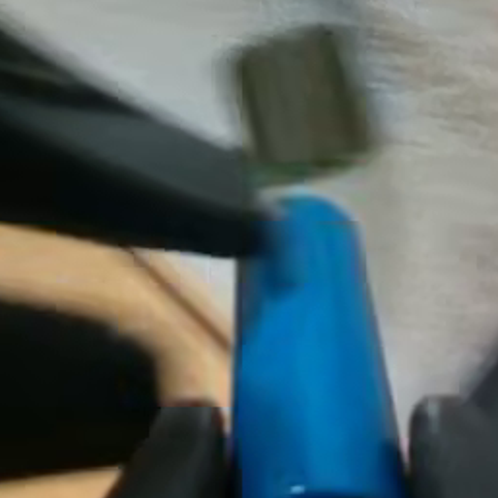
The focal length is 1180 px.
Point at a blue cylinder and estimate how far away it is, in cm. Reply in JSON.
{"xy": [316, 452], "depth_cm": 10.0}
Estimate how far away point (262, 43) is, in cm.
35.5
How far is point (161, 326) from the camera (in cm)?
41.4
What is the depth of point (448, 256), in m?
0.353
